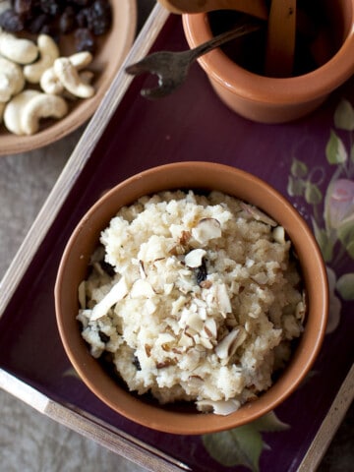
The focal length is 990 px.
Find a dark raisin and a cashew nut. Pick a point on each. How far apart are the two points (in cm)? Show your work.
Dark raisin: pixel (67, 21), depth ≈ 46.4 cm
Cashew nut: pixel (53, 79), depth ≈ 45.4 cm
Difference across the image ≈ 2.9 cm
Depth difference = 46.4 - 45.4 = 1.0 cm
Distance = sqrt(difference across the image^2 + depth difference^2) = sqrt(2.9^2 + 1.0^2) = 3.1 cm
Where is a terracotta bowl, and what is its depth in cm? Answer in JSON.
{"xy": [90, 241], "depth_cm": 38.5}
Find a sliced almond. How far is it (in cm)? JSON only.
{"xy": [110, 299], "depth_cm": 37.1}
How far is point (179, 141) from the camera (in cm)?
42.5
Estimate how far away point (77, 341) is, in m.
0.377
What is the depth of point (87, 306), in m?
0.388
